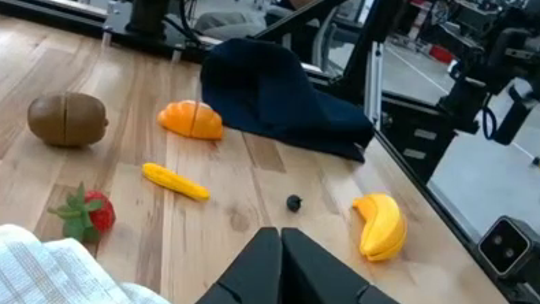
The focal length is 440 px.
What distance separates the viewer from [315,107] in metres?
0.570

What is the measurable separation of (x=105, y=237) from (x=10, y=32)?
0.425m

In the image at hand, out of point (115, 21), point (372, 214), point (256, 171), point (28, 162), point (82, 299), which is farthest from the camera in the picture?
point (115, 21)

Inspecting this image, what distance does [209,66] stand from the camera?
0.625 metres

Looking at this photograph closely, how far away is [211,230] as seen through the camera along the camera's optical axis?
358 mm

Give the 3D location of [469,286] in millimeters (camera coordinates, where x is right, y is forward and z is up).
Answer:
(184, 411, -125)

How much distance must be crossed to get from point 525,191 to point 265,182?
3.749 metres

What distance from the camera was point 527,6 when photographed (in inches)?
30.62

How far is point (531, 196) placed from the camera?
11.494 ft

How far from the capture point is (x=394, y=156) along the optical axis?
63.8cm

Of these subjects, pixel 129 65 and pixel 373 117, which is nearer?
pixel 129 65

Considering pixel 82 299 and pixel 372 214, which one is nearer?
pixel 82 299

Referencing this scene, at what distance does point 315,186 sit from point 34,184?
10.86 inches

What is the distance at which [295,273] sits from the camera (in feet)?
0.278

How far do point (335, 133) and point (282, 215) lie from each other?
19.8 cm

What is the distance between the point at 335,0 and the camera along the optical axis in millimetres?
717

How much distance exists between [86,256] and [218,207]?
0.154m

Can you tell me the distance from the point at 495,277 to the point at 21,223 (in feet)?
1.362

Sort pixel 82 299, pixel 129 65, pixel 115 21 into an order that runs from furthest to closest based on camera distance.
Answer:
pixel 115 21, pixel 129 65, pixel 82 299

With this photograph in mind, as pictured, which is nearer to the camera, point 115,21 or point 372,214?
point 372,214

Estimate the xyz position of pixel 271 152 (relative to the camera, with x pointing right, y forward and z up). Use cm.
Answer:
(0.1, 52.3, -0.1)

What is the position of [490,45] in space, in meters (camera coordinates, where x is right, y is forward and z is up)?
(0.391, 0.817, 0.188)

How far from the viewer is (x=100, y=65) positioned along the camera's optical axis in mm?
588
